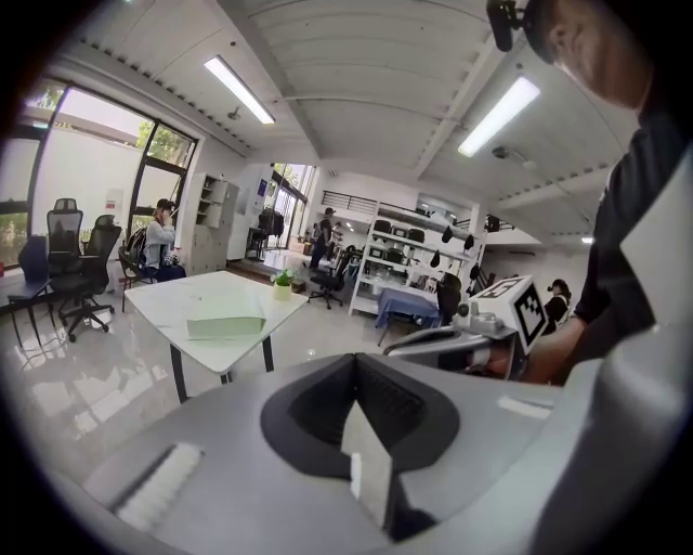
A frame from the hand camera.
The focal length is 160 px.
[request] Along the viewing direction, how far away is the folder @ (x=225, y=324)?
[reply] 0.43 m
[request] Along the viewing direction, how far away is the spot at pixel (x=227, y=199)?
[reply] 2.61 m
[request] Along the viewing direction, how far away is the spot at pixel (x=212, y=171)?
[reply] 2.35 m
[request] Along the viewing direction, how far away is the spot at pixel (x=479, y=180)?
[reply] 2.22 m
[request] Along the viewing direction, how far away is the spot at pixel (x=330, y=183)?
[reply] 4.98 m
